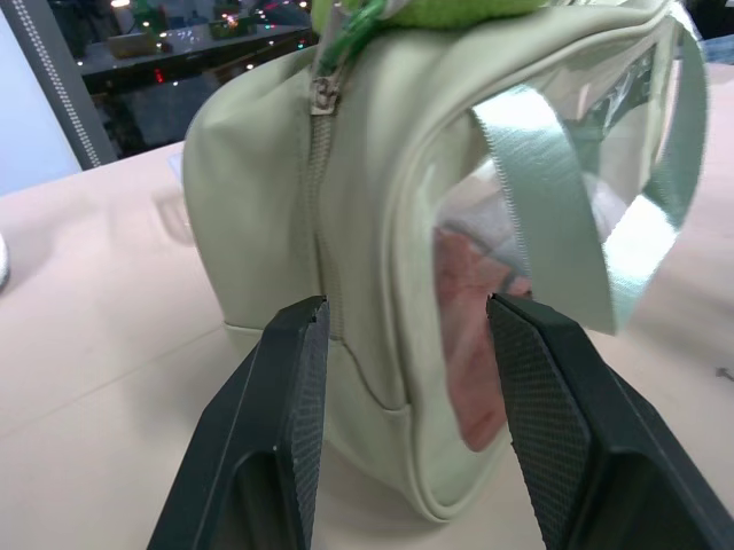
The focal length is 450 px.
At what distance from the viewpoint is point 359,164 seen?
4.61 inches

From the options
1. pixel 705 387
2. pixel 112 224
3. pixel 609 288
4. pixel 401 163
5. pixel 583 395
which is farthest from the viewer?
pixel 112 224

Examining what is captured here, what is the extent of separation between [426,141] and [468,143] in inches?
0.65

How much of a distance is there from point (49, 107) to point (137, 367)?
2.087ft

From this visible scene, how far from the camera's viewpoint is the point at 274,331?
3.58 inches

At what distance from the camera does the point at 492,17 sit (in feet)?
0.404

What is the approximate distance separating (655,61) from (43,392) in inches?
13.15

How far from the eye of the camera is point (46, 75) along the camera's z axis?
0.685m

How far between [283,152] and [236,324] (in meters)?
0.070

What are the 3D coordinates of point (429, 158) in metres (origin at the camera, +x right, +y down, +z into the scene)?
(0.016, -0.030, 0.113)

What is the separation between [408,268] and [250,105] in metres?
0.078

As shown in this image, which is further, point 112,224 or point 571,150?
point 112,224

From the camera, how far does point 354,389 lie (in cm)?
13.8

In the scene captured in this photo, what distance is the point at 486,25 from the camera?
0.122 meters

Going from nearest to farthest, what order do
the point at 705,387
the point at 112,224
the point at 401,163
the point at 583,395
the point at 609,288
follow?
the point at 583,395 → the point at 401,163 → the point at 609,288 → the point at 705,387 → the point at 112,224

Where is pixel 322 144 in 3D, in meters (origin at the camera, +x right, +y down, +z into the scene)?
(-0.013, -0.039, 0.134)

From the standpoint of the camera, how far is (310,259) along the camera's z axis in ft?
0.483

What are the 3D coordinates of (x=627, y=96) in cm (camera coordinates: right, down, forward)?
(10.6, -7.3, 18.1)

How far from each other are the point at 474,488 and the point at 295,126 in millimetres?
136

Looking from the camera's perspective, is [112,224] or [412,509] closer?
[412,509]

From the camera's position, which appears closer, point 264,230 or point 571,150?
point 571,150

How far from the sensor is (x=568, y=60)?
13.2 centimetres

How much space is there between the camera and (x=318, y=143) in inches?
5.29
